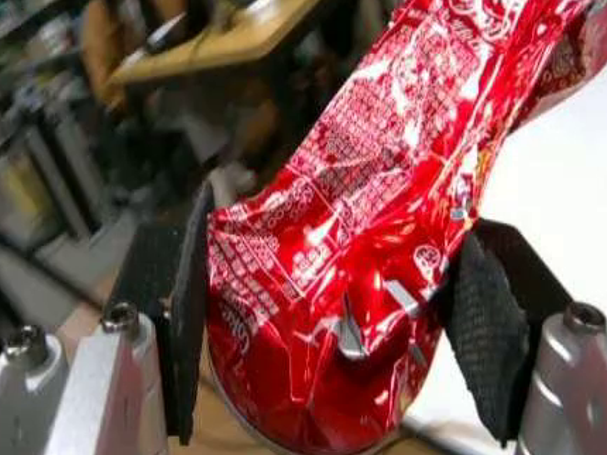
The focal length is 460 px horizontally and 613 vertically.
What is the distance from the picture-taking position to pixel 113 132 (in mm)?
2014

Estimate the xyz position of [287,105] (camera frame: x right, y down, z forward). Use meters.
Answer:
(-0.047, -0.260, 1.284)

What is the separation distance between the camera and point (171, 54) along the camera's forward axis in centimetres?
158.4

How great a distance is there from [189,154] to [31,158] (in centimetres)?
114.9

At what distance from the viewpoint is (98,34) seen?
183.7 cm

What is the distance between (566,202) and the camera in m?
0.404

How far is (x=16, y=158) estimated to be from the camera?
2731 millimetres

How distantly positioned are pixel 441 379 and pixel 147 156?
1948 millimetres

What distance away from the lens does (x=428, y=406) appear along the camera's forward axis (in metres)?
0.337

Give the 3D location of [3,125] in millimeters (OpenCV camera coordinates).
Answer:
(-1811, -464, 2591)

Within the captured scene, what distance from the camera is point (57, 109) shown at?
241.4 cm

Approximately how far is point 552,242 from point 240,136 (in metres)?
1.862

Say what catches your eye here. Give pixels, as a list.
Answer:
- shiny red wrapper [412, 163]

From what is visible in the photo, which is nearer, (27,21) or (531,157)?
(531,157)

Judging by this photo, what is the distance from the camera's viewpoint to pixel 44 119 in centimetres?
242.9

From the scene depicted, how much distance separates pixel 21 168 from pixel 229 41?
2083 mm

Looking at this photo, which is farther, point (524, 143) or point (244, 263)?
point (524, 143)

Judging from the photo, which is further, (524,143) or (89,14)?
(89,14)
